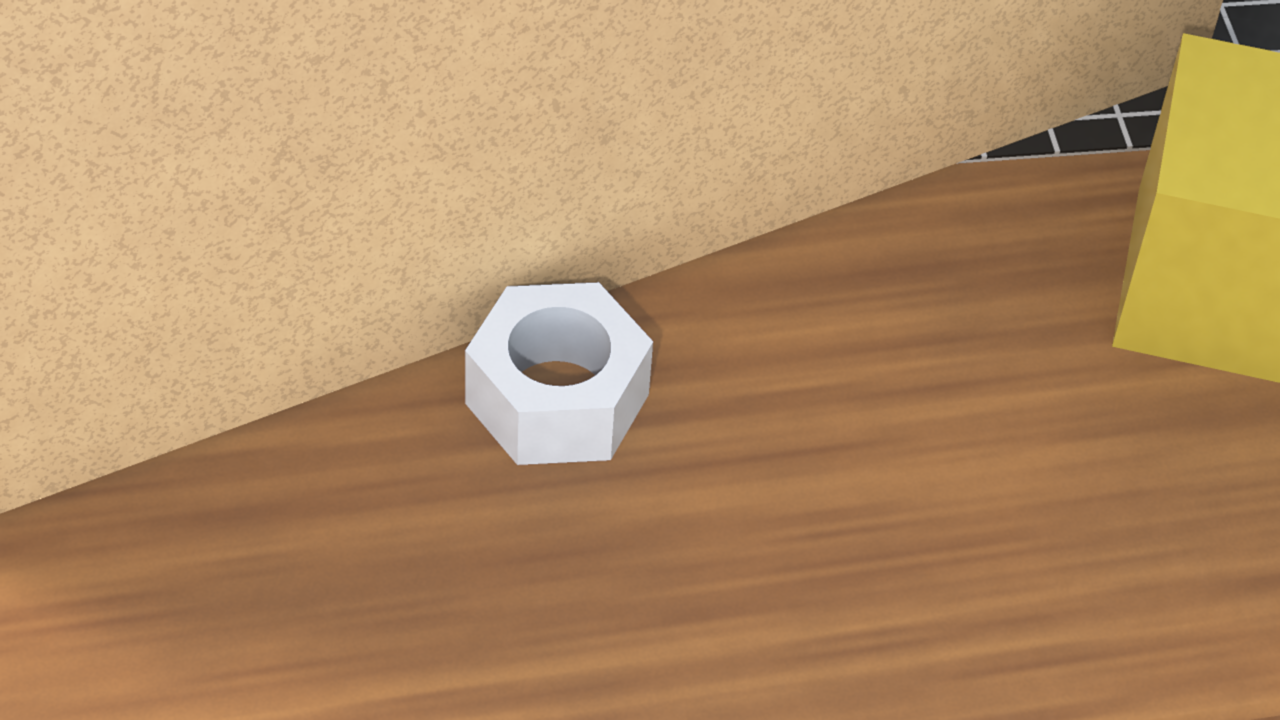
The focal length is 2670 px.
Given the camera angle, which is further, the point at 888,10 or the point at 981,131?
the point at 981,131

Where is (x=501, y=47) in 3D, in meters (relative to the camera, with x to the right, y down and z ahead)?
(-0.025, -0.057, 0.484)

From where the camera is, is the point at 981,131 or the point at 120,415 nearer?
the point at 120,415

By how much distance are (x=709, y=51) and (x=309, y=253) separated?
8.6 centimetres

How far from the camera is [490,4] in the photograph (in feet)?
1.557

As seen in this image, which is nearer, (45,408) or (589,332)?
(45,408)

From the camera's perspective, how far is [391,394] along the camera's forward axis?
0.536 m

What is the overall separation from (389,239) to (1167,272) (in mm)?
155

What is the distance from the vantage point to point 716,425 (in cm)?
53.5

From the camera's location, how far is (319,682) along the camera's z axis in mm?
492

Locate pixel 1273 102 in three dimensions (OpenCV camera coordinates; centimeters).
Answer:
(12.7, -5.2, 53.5)

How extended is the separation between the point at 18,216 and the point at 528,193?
0.346 ft

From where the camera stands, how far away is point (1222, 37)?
24.11 inches

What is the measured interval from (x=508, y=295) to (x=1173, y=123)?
137mm

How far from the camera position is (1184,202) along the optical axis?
518 millimetres

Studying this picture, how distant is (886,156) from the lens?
56.8cm

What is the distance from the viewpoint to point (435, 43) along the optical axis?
0.475 m
